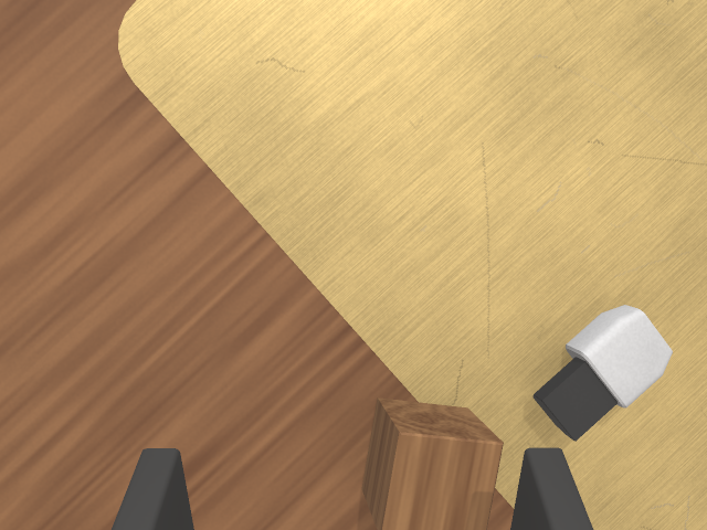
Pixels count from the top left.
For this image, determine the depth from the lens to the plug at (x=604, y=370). The plug at (x=604, y=370) sits about 15.7 cm away.
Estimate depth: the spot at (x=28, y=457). The spot at (x=28, y=457) sits about 14.7 cm away.
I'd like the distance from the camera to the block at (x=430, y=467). It's about 13.8 cm away.
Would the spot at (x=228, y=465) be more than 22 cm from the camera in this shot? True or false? false
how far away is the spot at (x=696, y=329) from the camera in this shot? Around 17.2 cm.
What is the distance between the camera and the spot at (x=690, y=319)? About 17.2 cm from the camera.
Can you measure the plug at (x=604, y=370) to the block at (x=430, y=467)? Just about 5.3 cm.
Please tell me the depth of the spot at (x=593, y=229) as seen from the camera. Its depth is about 16.4 cm.
